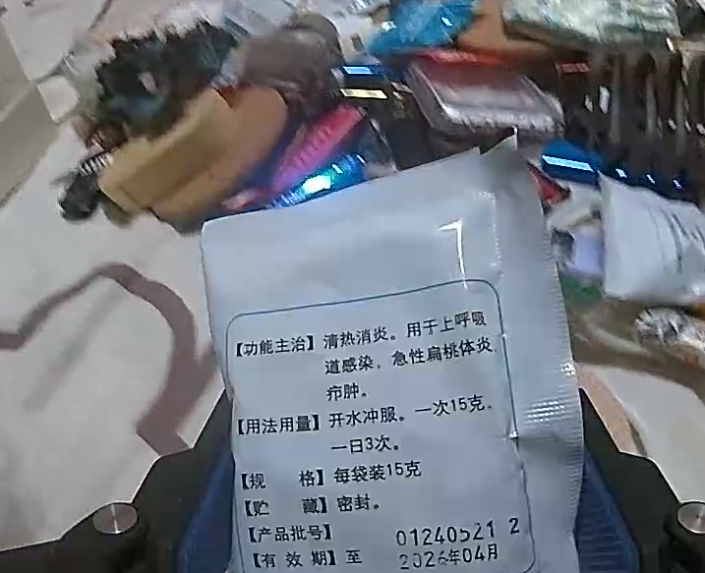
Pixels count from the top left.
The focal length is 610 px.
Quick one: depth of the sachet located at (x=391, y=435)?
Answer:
I'd estimate 0.095 m.
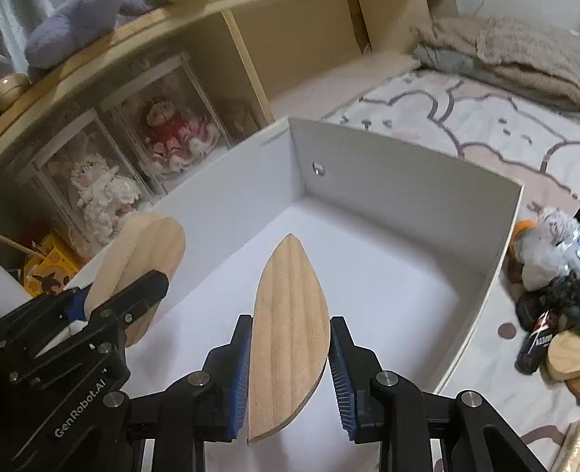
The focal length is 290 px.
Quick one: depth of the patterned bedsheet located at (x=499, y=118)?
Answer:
I'd estimate 0.435 m.
